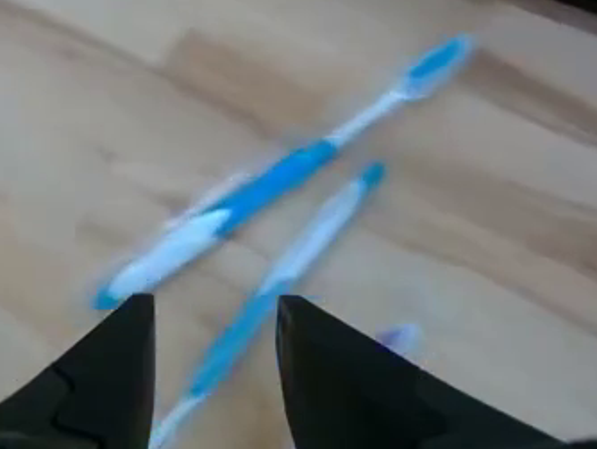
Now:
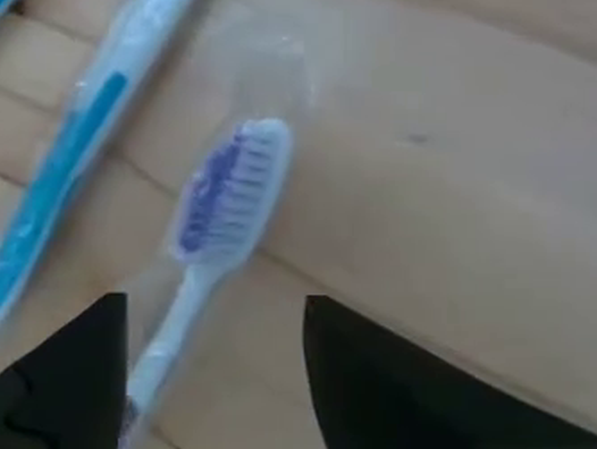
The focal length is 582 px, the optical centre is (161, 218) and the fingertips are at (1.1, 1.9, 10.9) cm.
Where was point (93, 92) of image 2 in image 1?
[269, 285]
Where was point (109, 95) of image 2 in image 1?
[278, 288]
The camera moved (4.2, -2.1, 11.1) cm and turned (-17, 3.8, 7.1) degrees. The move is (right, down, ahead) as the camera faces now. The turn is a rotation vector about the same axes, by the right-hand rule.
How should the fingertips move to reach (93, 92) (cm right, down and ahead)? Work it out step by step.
Match in image 1: (269, 285)
Lens distortion: small
With the camera's turn undone = (269, 285) rotated by (17, -3.8, -7.1) degrees = (227, 100)
Disparity in x = 227 - 93 = 134 px
Pixels from centre = 227 - 161 = 66 px
Depth = (focal length × move right - pixels from centre × move ahead) / disparity = (582 × 4.2 - 66 × 11.1) / 134 = (2444.4 - 732.6) / 134 = 1711.8 / 134 = 12.8 cm
Right of the camera = (x - centre x) × depth / focal length = (93 - 161) × 12.8 / 582 = -1.5 cm
Down from the camera = (y - centre y) × depth / focal length = (92 - 218) × 12.8 / 582 = -2.8 cm
From the fingertips = (right, down, depth) - fingertips = (-1.5, -2.8, 12.8) - (1.1, 1.9, 10.9) = (-2.6, -4.7, 1.9) cm
Would the fingertips close on that exact spot? no
